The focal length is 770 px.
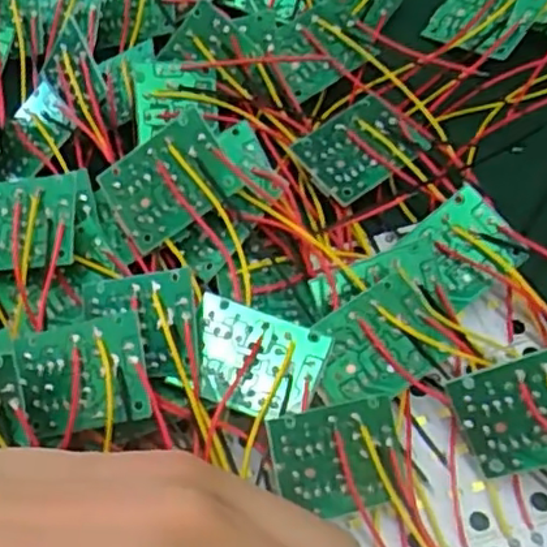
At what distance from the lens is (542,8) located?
264 millimetres

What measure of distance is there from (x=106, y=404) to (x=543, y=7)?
193mm

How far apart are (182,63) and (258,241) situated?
0.223ft

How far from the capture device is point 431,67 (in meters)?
0.26

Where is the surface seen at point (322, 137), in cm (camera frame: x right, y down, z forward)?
(1.4, -4.1, 23.6)

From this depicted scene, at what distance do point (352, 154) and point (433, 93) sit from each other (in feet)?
0.14

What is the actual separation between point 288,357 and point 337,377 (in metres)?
0.01

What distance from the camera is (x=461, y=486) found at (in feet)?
0.63

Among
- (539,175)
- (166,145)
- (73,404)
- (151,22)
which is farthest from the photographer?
(151,22)

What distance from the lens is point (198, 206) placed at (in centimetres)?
20.9

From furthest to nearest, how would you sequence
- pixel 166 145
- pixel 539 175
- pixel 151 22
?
pixel 151 22, pixel 539 175, pixel 166 145

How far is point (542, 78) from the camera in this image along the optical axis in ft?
0.85

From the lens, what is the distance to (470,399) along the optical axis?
0.19 m

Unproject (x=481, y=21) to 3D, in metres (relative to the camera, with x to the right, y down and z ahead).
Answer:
(0.068, -0.083, 0.267)

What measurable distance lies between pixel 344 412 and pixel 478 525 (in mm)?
45

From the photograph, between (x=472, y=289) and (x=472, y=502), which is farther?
(x=472, y=289)

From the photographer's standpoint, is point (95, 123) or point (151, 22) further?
point (151, 22)

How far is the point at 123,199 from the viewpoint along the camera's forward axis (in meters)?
0.21

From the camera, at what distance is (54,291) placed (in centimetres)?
21.0

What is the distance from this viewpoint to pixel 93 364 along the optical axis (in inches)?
7.09

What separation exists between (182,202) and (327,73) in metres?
0.08

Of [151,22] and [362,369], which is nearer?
[362,369]

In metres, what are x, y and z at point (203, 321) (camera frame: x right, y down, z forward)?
(-0.017, 0.012, 0.190)
